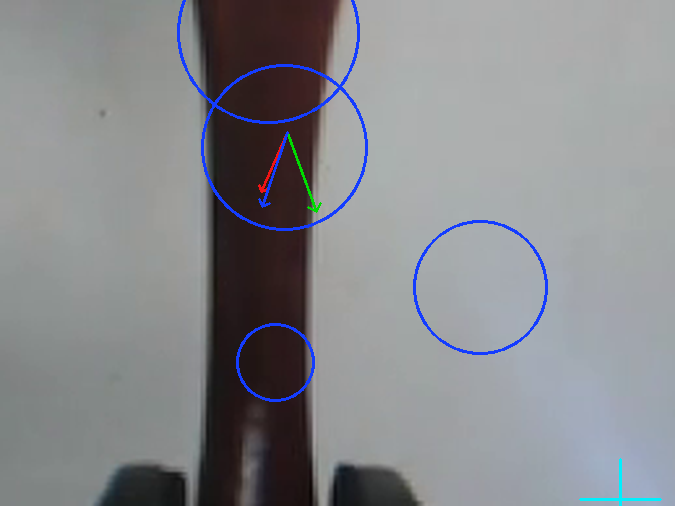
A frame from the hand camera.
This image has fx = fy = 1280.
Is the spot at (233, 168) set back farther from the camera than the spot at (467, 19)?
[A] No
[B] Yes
A
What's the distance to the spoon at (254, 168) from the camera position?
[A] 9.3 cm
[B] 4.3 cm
A
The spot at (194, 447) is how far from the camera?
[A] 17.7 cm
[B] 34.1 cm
B
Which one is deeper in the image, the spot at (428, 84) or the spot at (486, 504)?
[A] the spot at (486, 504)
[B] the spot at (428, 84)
A
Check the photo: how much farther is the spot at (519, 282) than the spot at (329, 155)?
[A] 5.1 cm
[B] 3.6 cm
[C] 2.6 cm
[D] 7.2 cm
D
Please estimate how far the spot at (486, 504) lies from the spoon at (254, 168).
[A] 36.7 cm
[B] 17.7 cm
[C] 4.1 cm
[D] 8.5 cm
A
